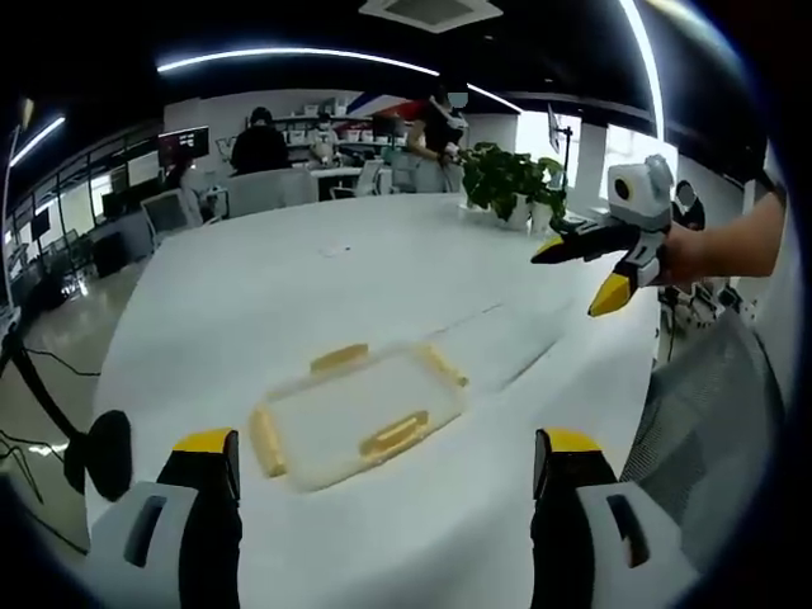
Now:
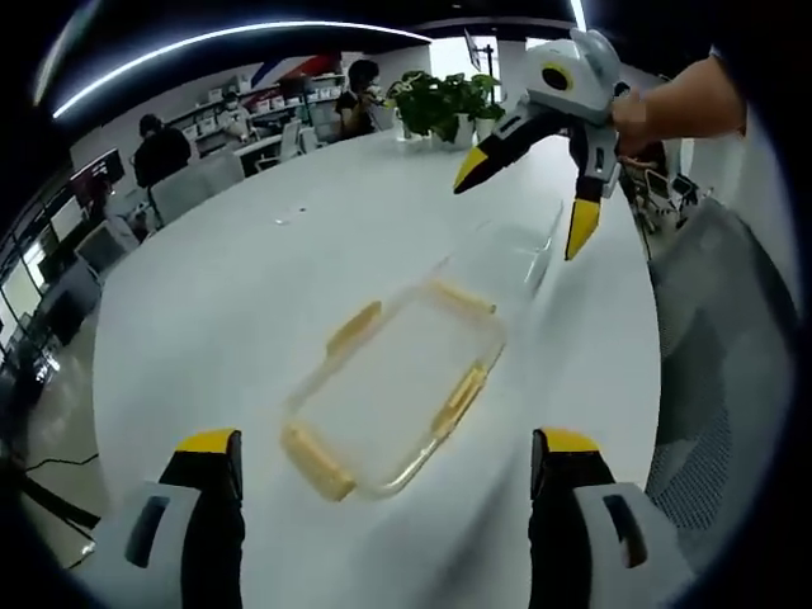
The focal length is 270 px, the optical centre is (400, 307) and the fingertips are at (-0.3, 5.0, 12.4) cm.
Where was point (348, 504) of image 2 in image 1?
[276, 483]
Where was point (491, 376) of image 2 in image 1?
[434, 434]
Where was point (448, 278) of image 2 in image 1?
[440, 345]
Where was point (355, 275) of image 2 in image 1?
[365, 318]
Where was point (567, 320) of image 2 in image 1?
[529, 413]
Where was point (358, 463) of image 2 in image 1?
[296, 458]
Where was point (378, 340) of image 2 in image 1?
[358, 376]
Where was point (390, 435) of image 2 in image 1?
[331, 447]
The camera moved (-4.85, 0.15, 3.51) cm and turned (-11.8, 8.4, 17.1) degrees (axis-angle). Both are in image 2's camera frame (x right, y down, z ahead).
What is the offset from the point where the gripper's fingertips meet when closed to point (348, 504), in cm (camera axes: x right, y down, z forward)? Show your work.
Same point in image 1: (276, 483)
Lens distortion: too large to triangulate
Depth ≈ 13.6 cm
Right of the camera ≈ -3.3 cm
Down from the camera ≈ 12.6 cm
From the fingertips = (right, down, depth) - fingertips = (-3.3, 12.6, 13.6) - (-0.3, 5.0, 12.4) = (-3.0, 7.6, 1.2) cm
Between the fingers? no
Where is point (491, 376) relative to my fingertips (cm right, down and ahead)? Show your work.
Same point in image 1: (434, 434)
Lens distortion: small
Corrected for the turn = (434, 434) rotated by (11.8, -8.4, -17.1) degrees = (419, 362)
Disparity in x = 419 - 491 = -72 px
Pixels from centre = 419 - 400 = 19 px
Depth = (focal length * move right - pixels from centre * move ahead) / disparity = (270 * (-4.85) - 19 * 3.51) / (-72) = (-1309.5 - 66.69) / (-72) = -1376.19 / (-72) = 19.1 cm
Right of the camera ≈ 7.0 cm
Down from the camera ≈ 5.2 cm
From the fingertips = (right, down, depth) - fingertips = (7.0, 5.2, 19.1) - (-0.3, 5.0, 12.4) = (7.3, 0.2, 6.7) cm
Between the fingers? no
